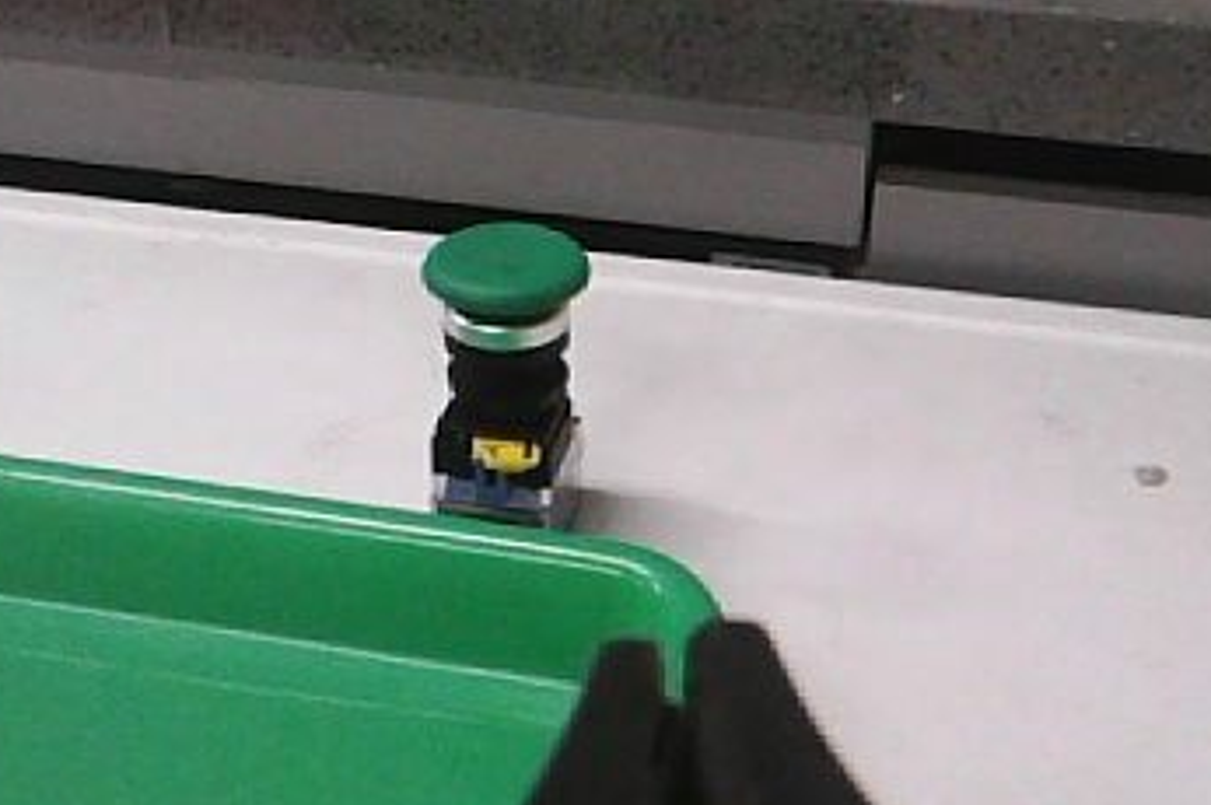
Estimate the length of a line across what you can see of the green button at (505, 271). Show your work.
True size ≈ 3.7 cm
Edge pixels: (425, 271), (589, 271)
Size in pixels = 589 - 425 = 164 px
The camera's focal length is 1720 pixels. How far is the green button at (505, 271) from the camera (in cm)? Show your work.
Depth = focal length × true size / size in pixels = 1720 × 3.7 / 164 = 38.8 cm
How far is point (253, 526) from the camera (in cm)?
38.8
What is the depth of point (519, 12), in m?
0.523
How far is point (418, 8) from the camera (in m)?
0.528
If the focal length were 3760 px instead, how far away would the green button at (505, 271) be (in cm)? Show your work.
Depth = focal length × true size / size in pixels = 3760 × 3.7 / 164 = 84.8 cm
